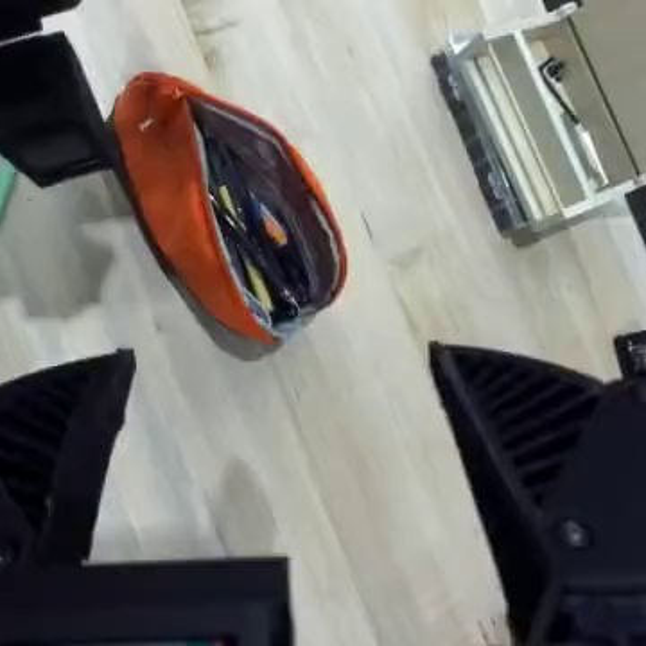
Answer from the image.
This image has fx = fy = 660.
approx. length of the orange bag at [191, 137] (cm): 22
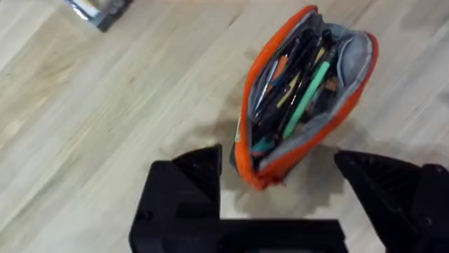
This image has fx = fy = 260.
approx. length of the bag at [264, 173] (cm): 21
